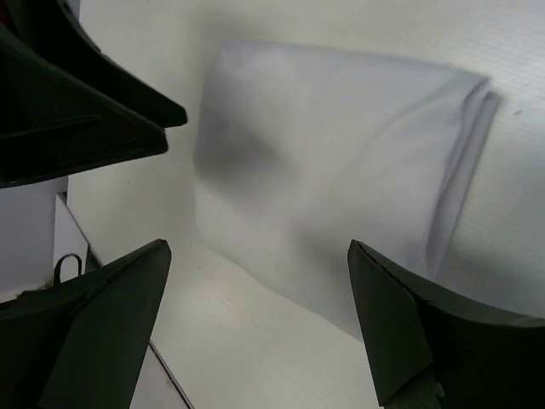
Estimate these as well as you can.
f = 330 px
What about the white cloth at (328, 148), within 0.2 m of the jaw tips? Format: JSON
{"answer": true}

